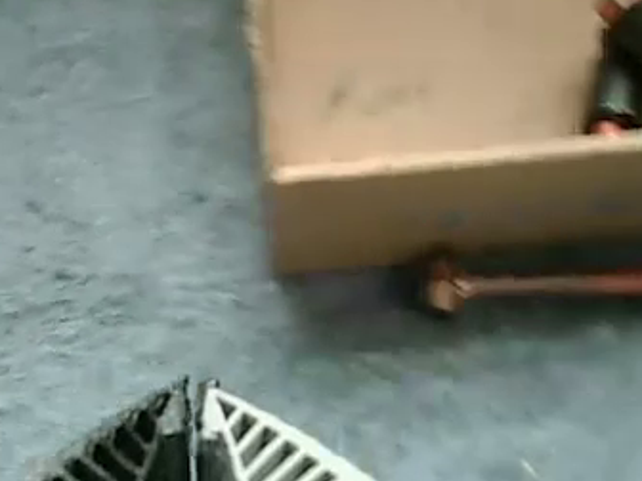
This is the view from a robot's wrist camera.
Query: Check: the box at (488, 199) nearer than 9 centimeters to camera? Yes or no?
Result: no
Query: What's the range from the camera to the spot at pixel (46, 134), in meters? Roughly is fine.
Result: Depth: 0.28 meters.
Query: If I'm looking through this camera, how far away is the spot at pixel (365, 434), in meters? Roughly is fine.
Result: It's about 0.23 meters away.
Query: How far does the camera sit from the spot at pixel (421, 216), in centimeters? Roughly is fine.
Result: It's 23 centimeters away.
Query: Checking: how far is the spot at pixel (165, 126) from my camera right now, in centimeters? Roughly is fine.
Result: Close to 29 centimeters.
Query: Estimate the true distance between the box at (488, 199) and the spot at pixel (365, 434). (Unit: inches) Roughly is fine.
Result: Approximately 3 inches.
